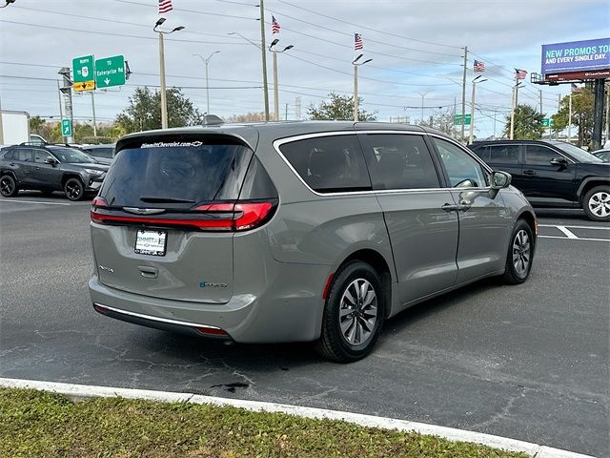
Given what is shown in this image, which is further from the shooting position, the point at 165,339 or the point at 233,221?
the point at 165,339

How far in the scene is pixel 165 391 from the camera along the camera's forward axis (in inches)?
154

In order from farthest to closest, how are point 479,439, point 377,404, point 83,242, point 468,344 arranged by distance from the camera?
point 83,242, point 468,344, point 377,404, point 479,439

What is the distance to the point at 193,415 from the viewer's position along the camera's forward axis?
135 inches

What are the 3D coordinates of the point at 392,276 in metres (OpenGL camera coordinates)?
(0.71, -0.38, -4.80)

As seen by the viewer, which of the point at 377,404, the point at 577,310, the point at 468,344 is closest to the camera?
the point at 377,404

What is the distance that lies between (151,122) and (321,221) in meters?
53.8

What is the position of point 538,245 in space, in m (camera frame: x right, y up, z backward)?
(3.74, -0.27, -9.46)

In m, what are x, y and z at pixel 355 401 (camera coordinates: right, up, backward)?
(0.32, -1.11, -3.80)

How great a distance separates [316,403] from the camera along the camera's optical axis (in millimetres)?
3783

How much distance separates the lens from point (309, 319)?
13.5 ft

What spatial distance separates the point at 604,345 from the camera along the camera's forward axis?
189 inches

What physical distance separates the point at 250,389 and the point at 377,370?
0.96 m

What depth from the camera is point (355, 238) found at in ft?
14.4

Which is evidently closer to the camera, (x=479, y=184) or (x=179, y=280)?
(x=179, y=280)

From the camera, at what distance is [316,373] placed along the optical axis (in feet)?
14.0

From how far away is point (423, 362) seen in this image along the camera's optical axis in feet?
14.7

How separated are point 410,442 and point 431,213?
8.23ft

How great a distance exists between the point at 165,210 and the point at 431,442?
88.5 inches

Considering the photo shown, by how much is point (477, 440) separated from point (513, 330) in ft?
7.51

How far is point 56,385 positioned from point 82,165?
15751 mm

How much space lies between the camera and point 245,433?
3.22 metres

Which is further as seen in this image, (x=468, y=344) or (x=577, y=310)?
(x=577, y=310)
